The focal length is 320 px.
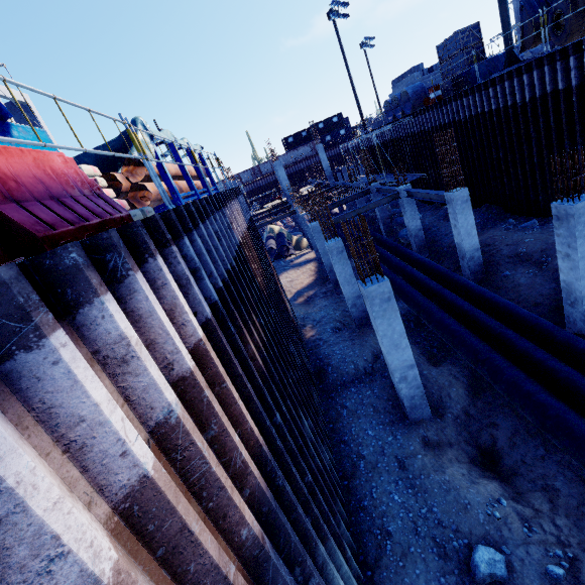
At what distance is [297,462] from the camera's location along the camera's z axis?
506 cm

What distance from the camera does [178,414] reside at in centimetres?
226

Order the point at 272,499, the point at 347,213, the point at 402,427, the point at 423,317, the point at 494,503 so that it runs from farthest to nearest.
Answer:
1. the point at 347,213
2. the point at 423,317
3. the point at 402,427
4. the point at 494,503
5. the point at 272,499

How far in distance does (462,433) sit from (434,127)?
58.5ft

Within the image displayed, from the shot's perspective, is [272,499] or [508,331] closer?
[272,499]

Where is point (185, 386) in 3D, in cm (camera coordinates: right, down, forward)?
(-88, 76, 267)

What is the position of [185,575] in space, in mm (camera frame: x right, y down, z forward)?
(-613, 1612, 1902)

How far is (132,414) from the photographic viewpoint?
6.69 ft

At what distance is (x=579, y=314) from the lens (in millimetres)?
8278

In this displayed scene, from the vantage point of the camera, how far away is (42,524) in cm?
117

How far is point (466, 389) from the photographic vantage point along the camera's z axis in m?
9.82

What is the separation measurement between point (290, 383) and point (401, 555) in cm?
382

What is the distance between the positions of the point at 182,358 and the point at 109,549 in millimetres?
1391

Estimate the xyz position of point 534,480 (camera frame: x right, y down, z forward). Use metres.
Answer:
(5.35, 4.15, 7.25)

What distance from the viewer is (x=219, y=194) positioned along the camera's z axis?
7.45 m

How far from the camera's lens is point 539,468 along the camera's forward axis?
291 inches

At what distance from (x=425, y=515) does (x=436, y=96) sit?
21.4m

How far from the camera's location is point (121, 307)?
2.33 m

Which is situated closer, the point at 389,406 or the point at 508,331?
the point at 508,331

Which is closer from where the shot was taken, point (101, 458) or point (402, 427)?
point (101, 458)

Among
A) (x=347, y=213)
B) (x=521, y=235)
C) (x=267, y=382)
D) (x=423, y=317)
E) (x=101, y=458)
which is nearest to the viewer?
(x=101, y=458)

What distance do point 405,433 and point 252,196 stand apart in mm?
55443

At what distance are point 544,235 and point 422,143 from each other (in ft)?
39.7
